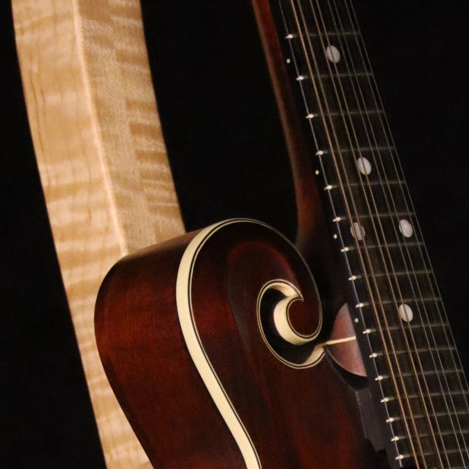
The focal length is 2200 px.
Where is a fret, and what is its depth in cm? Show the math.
Position in the image: (413, 324)
Endpoints: (375, 310), (447, 323)
Span in pixels = √((447 − 375)² + (323 − 310)²) = 73 px
Real span ≈ 2.6 cm
Depth = focal length × real span / span in pixels = 2200 × 2.6 / 73 = 78.4 cm
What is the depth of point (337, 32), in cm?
79.9
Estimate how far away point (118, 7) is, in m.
0.810
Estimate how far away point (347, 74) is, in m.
0.796
